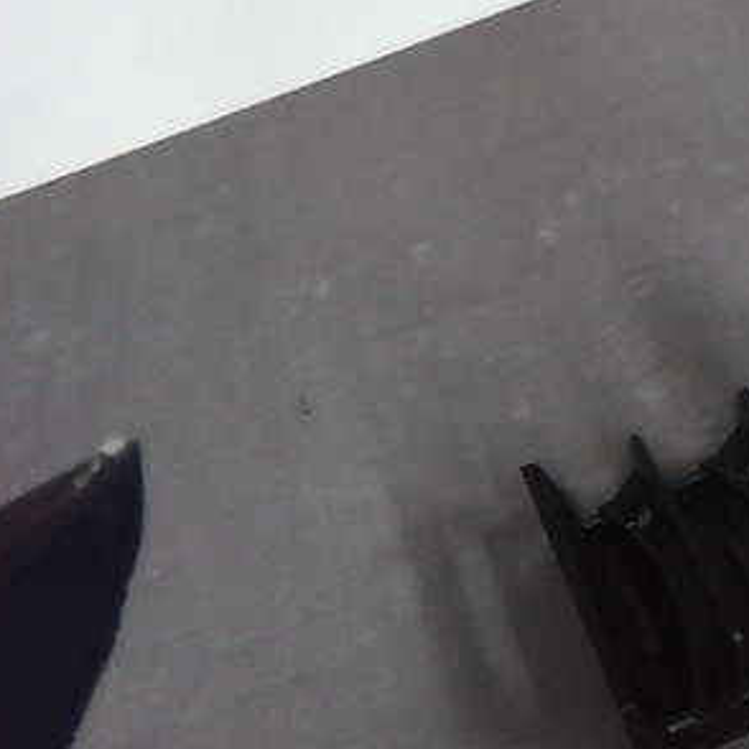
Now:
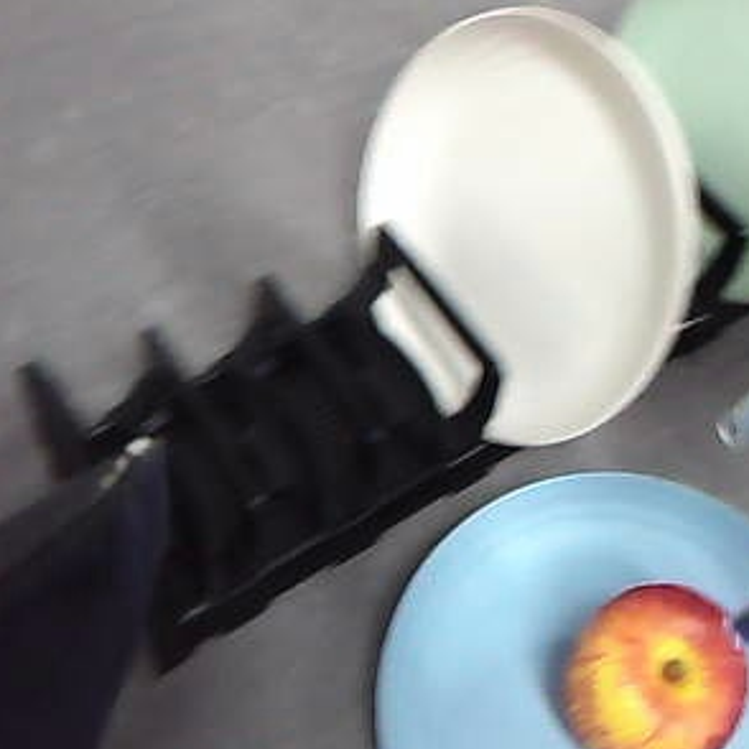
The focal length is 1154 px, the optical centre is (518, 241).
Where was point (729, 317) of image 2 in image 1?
out of view
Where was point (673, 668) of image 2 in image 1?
out of view
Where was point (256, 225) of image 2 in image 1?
[742, 313]
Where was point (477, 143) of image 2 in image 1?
out of view
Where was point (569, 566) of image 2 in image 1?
out of view
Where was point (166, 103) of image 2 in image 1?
[658, 185]
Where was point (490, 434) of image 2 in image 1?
out of view
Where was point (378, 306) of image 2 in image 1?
out of view
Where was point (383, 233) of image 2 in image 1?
out of view
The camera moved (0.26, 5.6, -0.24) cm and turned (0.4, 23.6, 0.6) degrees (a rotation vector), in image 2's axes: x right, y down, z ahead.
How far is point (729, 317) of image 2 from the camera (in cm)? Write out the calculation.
In image 1: out of view, so can't triangulate
Estimated depth ≈ 64.3 cm
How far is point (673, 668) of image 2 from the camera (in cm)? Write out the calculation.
In image 1: out of view, so can't triangulate
Estimated depth ≈ 45.7 cm
